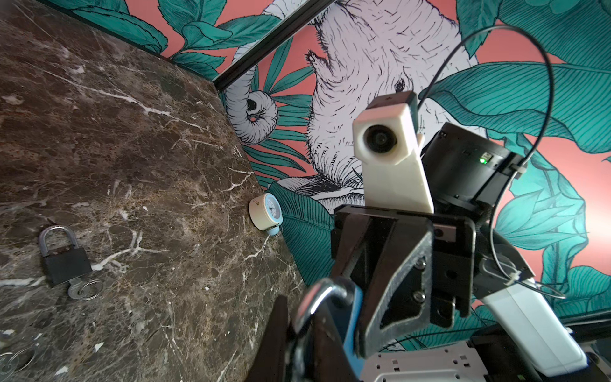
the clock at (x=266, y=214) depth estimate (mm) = 539
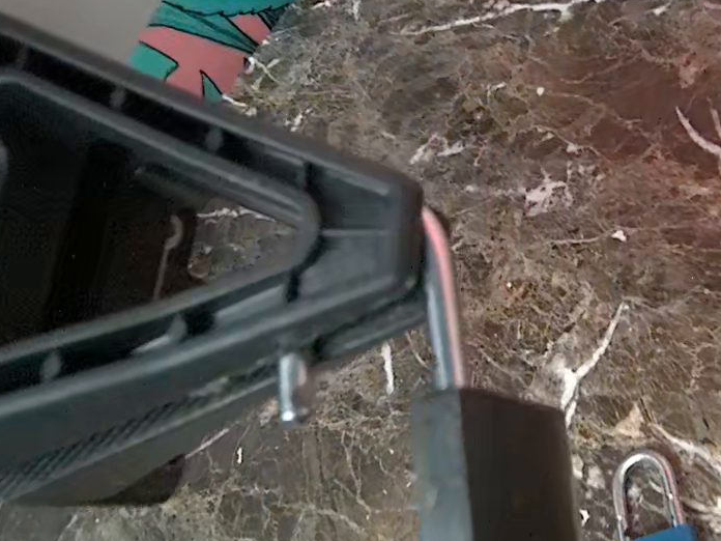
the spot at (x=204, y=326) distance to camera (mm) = 101
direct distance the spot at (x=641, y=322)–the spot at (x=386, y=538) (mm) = 166
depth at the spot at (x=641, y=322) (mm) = 333
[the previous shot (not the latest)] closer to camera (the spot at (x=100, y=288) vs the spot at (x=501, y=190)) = spot at (x=501, y=190)
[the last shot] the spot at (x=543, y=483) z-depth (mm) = 95
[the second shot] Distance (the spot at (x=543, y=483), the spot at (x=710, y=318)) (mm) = 260
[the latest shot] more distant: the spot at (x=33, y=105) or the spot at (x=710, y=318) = spot at (x=710, y=318)
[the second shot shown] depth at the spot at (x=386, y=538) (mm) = 374
